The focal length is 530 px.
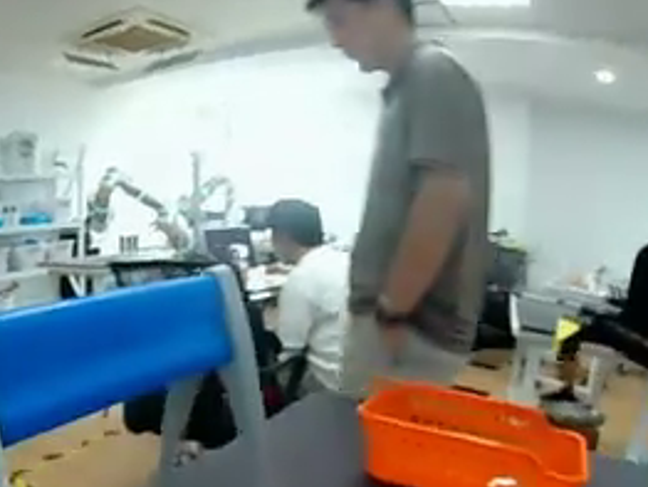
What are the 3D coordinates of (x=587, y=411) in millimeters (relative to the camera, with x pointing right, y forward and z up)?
(1288, 2200, -704)

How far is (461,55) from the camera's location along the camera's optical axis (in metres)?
4.25

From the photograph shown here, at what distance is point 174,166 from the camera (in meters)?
6.05

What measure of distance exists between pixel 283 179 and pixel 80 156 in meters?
2.32

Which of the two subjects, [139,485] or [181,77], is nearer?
[139,485]

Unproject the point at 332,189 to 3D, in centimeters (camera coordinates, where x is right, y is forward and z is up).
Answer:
(10.7, 586.1, 60.9)

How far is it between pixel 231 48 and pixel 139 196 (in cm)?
225.7

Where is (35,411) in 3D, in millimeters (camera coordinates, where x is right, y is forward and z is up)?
(-149, 233, -83)

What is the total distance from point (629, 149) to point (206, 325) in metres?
5.41

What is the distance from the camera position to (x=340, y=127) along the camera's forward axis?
19.058 feet

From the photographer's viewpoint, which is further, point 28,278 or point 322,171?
point 322,171

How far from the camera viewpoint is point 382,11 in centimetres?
101.3

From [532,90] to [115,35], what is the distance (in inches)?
151.45

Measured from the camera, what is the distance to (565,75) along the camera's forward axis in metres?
4.22

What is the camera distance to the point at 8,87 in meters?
4.25

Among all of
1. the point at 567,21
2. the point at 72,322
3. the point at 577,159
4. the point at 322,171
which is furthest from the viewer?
the point at 322,171

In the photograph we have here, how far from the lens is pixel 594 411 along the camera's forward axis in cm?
219.1

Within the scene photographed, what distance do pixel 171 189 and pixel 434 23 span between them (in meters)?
3.61

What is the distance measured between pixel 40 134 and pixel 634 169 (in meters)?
5.78

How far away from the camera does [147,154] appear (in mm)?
5740

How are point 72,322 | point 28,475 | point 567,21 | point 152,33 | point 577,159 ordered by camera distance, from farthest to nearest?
point 577,159 > point 152,33 > point 567,21 > point 28,475 > point 72,322

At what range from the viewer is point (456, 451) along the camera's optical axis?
0.56 metres
